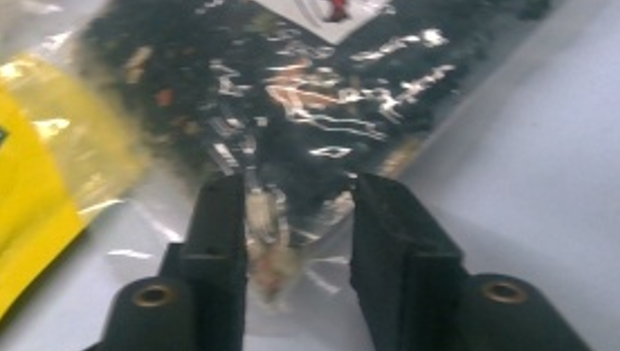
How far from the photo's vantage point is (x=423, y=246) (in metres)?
0.073

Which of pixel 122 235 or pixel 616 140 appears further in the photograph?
pixel 122 235

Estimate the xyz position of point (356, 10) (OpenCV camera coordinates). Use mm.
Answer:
(13, -48, 144)

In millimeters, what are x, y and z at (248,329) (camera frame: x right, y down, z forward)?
(-17, 41, 129)

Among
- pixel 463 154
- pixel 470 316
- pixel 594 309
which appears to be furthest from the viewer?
pixel 463 154

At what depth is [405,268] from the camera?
73 millimetres

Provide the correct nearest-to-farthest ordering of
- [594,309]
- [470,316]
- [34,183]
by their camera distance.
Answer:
1. [470,316]
2. [594,309]
3. [34,183]

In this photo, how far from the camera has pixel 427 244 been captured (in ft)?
0.243

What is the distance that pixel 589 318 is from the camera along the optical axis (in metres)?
0.110

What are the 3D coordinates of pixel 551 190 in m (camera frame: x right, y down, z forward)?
(0.059, 0.004, 0.127)

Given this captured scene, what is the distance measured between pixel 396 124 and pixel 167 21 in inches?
3.43

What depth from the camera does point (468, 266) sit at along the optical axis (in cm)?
12.2

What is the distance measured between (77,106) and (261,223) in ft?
0.352

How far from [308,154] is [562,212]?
62mm

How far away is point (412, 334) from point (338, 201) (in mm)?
37

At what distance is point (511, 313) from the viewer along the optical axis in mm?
65

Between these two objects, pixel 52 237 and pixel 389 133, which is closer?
pixel 389 133

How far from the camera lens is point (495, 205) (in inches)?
5.06

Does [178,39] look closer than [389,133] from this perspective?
No

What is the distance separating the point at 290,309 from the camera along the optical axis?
128 millimetres

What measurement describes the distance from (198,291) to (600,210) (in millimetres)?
98

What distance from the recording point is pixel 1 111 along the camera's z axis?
0.192m

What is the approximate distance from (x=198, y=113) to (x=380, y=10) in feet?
0.199
